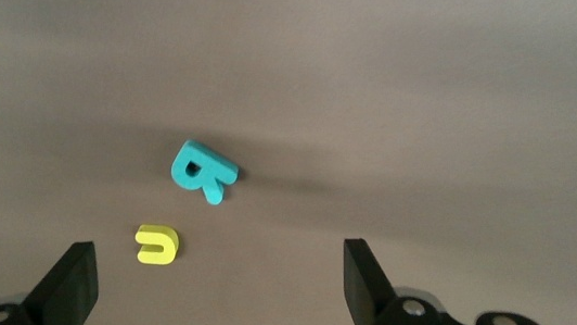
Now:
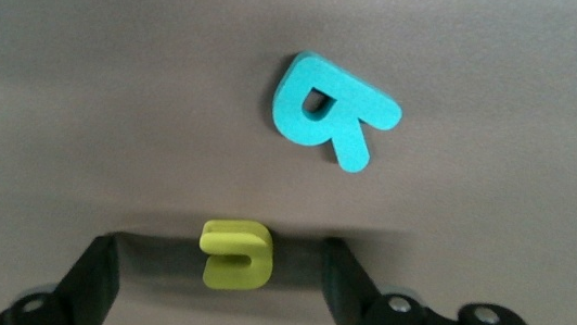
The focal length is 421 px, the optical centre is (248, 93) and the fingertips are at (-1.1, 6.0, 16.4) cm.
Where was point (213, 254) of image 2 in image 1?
[143, 244]
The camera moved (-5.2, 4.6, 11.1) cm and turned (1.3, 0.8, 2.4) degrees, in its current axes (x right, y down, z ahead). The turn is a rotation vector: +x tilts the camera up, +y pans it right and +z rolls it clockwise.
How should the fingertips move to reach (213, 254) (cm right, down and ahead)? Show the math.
Match in image 1: (143, 244)
Lens distortion: small
With the camera's turn undone = (143, 244) rotated by (-1.3, -0.8, -2.4) degrees = (143, 260)
Shift in x = 143 - 213 = -70 px
Pixels from centre = 143 - 248 = -105 px
Depth = (focal length × move right - pixels from centre × move ahead) / shift = (421 × (-5.2) - (-105) × 11.1) / (-70) = (-2189.2 - (-1165.5)) / (-70) = -1023.7 / (-70) = 14.6 cm
Right of the camera = (x - centre x) × depth / focal length = (213 - 248) × 14.6 / 421 = -1.2 cm
Down from the camera = (y - centre y) × depth / focal length = (254 - 93) × 14.6 / 421 = 5.6 cm
Offset = (right, down, depth) - fingertips = (-1.2, 5.6, 14.6) - (-1.1, 6.0, 16.4) = (-0.1, -0.4, -1.8) cm
Would the fingertips close on that exact spot? yes
